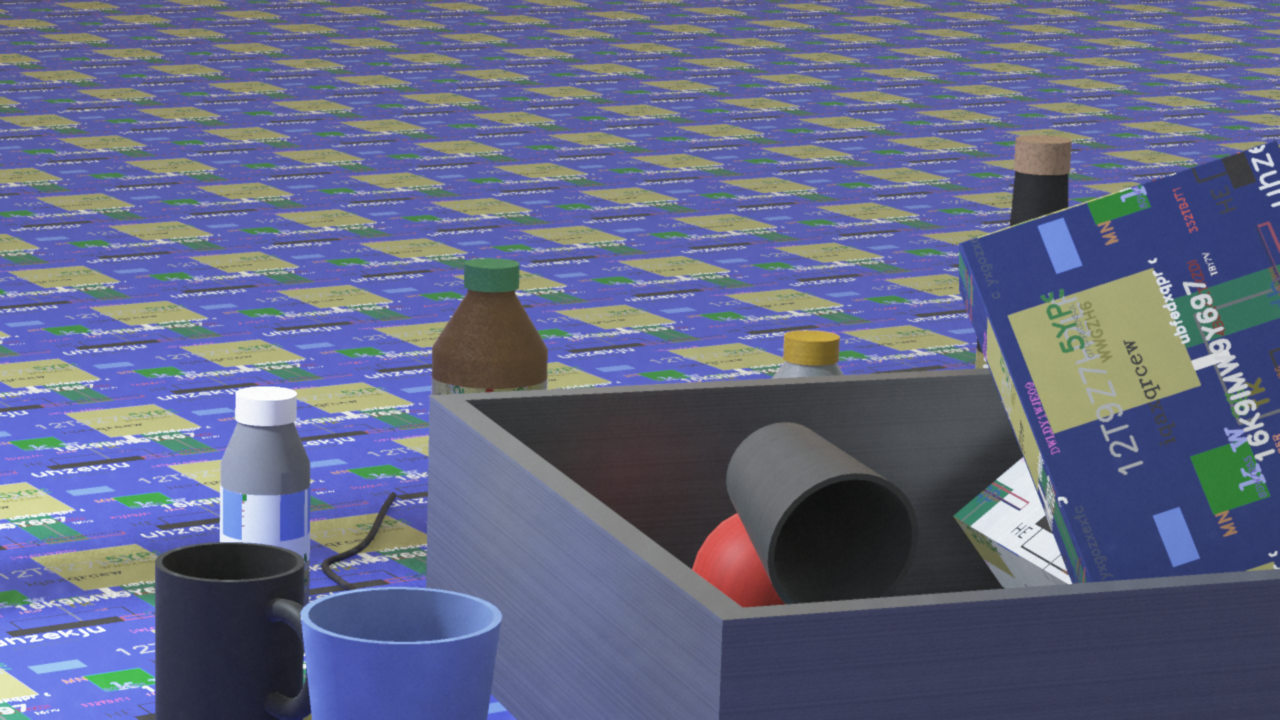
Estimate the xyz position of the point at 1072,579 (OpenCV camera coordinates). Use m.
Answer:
(0.197, 0.100, 1.564)

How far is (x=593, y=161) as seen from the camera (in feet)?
10.570

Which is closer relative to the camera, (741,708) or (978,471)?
(741,708)

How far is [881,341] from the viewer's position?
2448 mm

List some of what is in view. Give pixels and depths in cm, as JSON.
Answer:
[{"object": "mug", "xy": [230, 633], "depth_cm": 152.0}]

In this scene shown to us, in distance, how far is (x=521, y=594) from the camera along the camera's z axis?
1.568 meters

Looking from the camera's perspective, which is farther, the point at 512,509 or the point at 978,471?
the point at 978,471

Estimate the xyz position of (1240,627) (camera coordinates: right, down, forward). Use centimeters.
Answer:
(24.6, 11.0, 140.9)

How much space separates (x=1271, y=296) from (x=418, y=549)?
0.528 metres

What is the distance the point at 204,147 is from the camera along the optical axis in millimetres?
3233

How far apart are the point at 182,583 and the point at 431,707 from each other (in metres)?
0.213

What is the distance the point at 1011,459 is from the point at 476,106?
5.992ft

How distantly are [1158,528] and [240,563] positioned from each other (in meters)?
0.417

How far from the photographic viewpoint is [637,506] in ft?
5.676

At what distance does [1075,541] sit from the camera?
1.519m

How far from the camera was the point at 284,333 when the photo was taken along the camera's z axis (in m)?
2.412

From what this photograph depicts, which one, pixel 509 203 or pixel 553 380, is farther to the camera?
pixel 509 203

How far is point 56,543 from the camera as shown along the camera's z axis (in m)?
1.855
